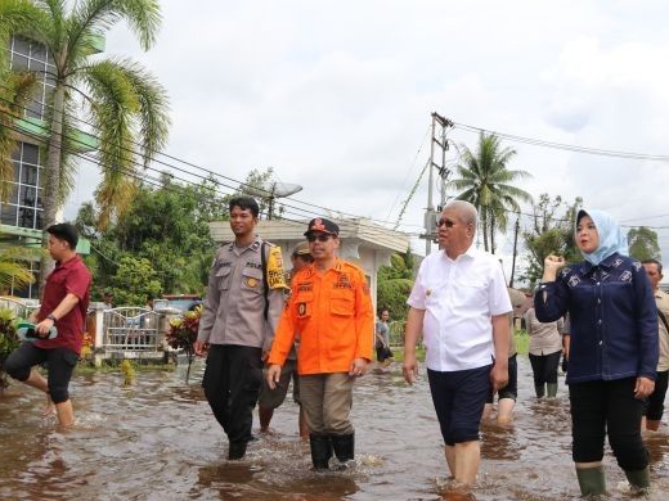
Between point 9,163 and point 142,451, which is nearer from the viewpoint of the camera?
point 142,451

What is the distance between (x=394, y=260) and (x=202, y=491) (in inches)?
1564

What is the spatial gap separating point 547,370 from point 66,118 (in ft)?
38.4

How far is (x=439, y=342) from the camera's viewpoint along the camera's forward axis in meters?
5.44

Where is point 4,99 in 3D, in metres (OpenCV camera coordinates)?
(-6.56, -3.00, 17.17)

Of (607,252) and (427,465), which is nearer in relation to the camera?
(607,252)

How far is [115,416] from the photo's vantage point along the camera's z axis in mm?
9148

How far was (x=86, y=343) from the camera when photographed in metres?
15.3

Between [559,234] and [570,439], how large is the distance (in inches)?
1967

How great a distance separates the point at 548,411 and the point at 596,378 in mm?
6208

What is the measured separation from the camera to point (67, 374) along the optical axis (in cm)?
753

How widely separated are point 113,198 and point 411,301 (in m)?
13.7

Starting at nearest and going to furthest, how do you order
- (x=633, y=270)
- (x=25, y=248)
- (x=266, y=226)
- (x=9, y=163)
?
(x=633, y=270) < (x=9, y=163) < (x=25, y=248) < (x=266, y=226)

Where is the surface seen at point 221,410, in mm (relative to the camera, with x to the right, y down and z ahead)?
(-836, 1188, 6514)

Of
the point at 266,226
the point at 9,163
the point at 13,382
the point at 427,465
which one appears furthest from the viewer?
the point at 266,226

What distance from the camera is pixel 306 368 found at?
6008mm

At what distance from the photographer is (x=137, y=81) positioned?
1933 cm

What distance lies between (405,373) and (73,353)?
3.32 metres

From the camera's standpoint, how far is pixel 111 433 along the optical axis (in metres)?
7.79

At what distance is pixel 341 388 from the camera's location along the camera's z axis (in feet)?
19.4

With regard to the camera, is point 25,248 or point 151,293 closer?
point 25,248

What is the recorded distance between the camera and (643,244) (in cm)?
7204

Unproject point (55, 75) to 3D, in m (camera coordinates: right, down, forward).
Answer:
(-6.15, -3.88, 19.13)
